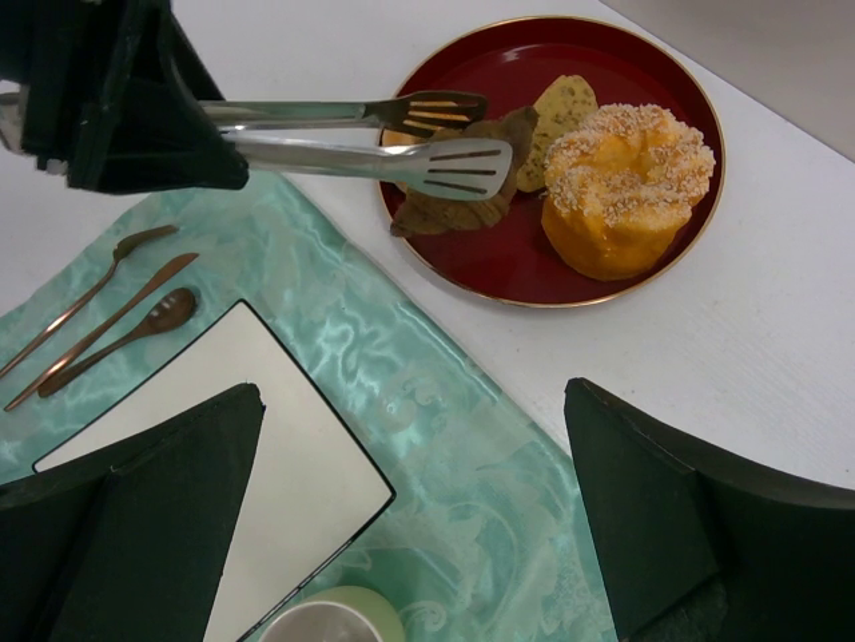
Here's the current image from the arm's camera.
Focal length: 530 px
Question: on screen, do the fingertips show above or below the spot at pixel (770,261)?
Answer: below

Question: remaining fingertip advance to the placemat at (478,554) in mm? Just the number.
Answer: 37

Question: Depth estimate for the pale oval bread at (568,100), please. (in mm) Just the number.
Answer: 454

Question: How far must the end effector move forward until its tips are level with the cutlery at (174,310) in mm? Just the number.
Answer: 225

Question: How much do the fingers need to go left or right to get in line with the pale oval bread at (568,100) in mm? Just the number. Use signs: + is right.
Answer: 126

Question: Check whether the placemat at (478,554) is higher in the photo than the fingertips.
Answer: no

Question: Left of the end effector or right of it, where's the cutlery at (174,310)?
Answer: left

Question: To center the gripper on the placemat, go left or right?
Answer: right

